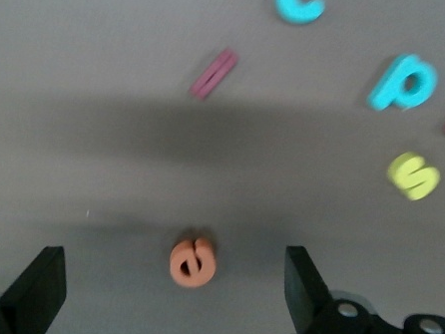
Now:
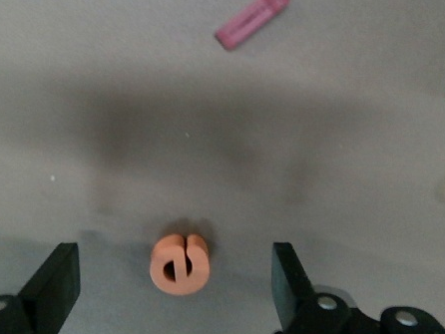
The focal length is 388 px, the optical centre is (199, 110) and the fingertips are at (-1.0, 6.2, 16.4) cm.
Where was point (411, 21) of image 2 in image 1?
[329, 58]
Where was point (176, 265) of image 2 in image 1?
[189, 263]
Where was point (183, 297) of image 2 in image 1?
[197, 288]
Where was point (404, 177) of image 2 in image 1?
[348, 170]
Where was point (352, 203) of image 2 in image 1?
[315, 196]
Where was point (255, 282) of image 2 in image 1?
[253, 268]
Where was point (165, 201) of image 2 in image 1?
[175, 212]
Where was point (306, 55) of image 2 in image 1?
[258, 93]
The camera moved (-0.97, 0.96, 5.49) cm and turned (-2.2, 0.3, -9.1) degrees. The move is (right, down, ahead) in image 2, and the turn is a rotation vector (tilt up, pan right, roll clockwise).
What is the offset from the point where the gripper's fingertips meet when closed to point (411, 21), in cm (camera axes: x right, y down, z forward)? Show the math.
Same point in image 1: (329, 58)
Lens distortion: small
Corrected for the turn = (329, 58) rotated by (2.2, -0.3, 9.1) degrees = (335, 64)
Disparity in x = 335 - 411 = -76 px
Pixels from centre = 335 - 199 = 136 px
Depth = (focal length * move right - pixels from centre * move ahead) / disparity = (388 * (-0.97) - 136 * 5.49) / (-76) = (-376.36 - 746.64) / (-76) = -1123 / (-76) = 14.8 cm
Right of the camera = (x - centre x) * depth / focal length = (411 - 199) * 14.8 / 388 = 8.1 cm
Down from the camera = (y - centre y) * depth / focal length = (21 - 110) * 14.8 / 388 = -3.4 cm
Offset = (right, down, depth) - fingertips = (8.1, -3.4, 14.8) - (-1.0, 6.2, 16.4) = (9.1, -9.6, -1.6) cm
Would the fingertips close on that exact spot? no
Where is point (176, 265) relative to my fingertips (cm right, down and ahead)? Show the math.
Same point in image 1: (189, 263)
Lens distortion: small
Corrected for the turn = (189, 263) rotated by (2.2, -0.3, 9.1) degrees = (165, 243)
Disparity in y = 243 - 265 = -22 px
Pixels from centre = 243 - 110 = 133 px
Depth = (focal length * move down - pixels from centre * move ahead) / disparity = (388 * 0.96 - 133 * 5.49) / (-22) = (372.48 - 730.17) / (-22) = -357.69 / (-22) = 16.3 cm
Right of the camera = (x - centre x) * depth / focal length = (176 - 199) * 16.3 / 388 = -1.0 cm
Down from the camera = (y - centre y) * depth / focal length = (265 - 110) * 16.3 / 388 = 6.5 cm
Offset = (right, down, depth) - fingertips = (-1.0, 6.5, 16.3) - (-1.0, 6.2, 16.4) = (0.0, 0.3, -0.1) cm
Would the fingertips close on that exact spot? yes
